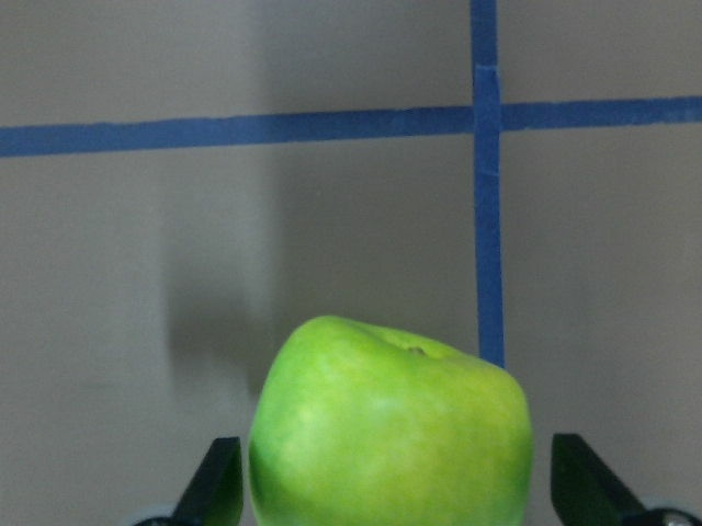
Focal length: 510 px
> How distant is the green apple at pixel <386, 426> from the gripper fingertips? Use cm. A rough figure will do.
2 centimeters
